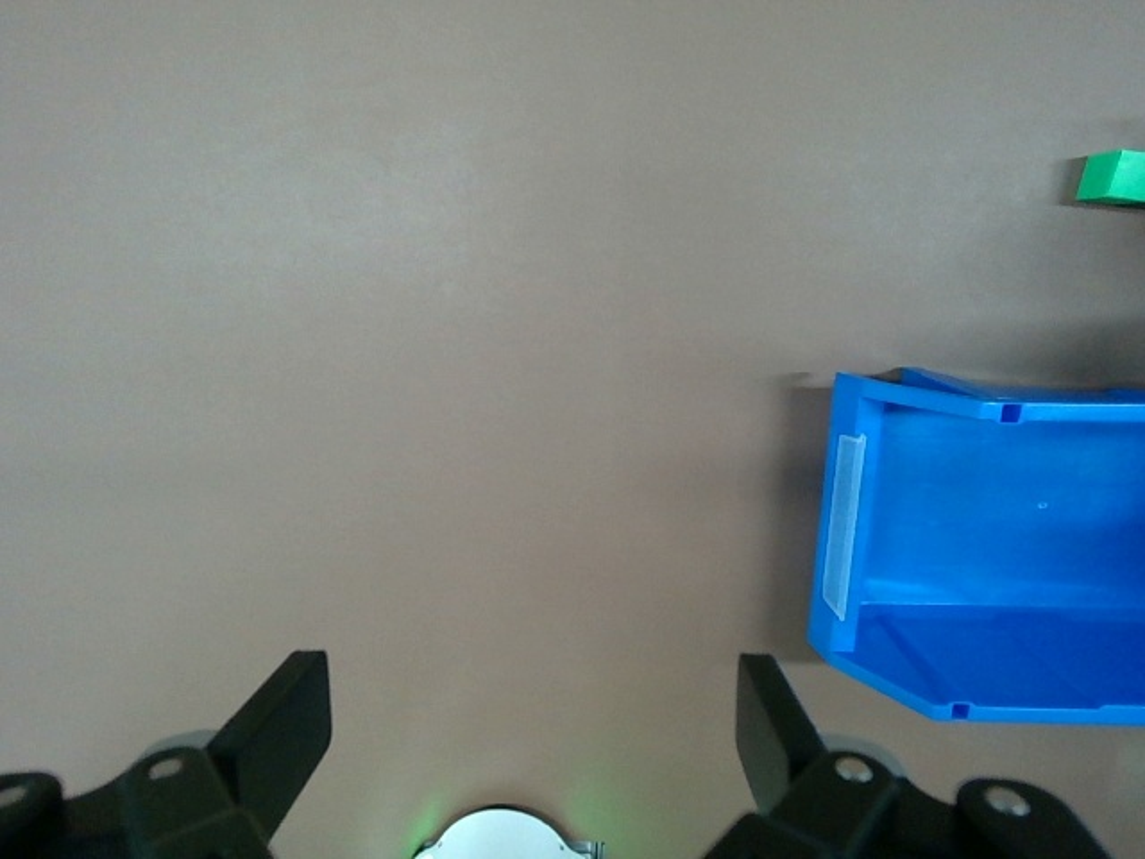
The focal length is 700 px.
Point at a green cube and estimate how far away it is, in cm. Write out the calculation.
Position in the image: (1113, 178)
Edge pixels: (1110, 153), (1110, 203)
Size in pixels = 203 − 153 = 50 px
Actual size ≈ 3.7 cm
Depth = focal length × actual size ÷ size in pixels = 700 × 3.7 ÷ 50 = 51.8 cm
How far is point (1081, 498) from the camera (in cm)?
60.8
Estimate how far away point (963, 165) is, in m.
0.55
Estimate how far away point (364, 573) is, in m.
0.65
